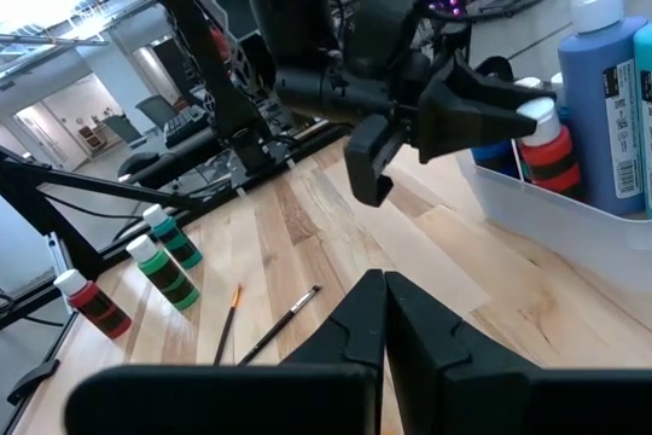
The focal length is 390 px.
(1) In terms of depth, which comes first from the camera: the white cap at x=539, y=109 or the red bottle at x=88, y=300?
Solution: The white cap sits closer.
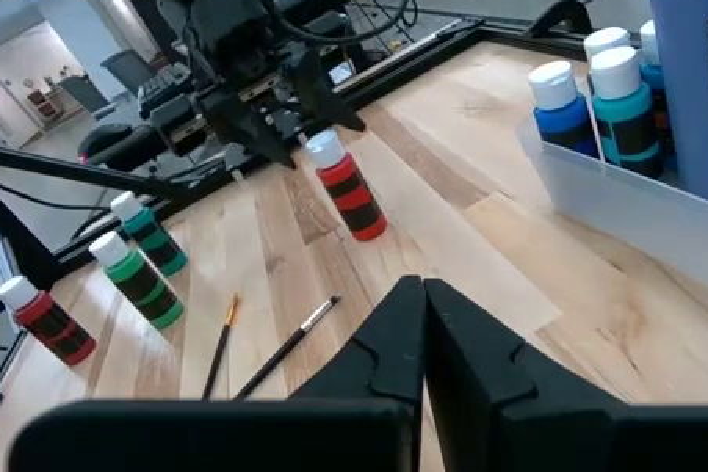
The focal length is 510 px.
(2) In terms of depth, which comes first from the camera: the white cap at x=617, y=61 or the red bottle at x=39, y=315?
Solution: The white cap sits closer.
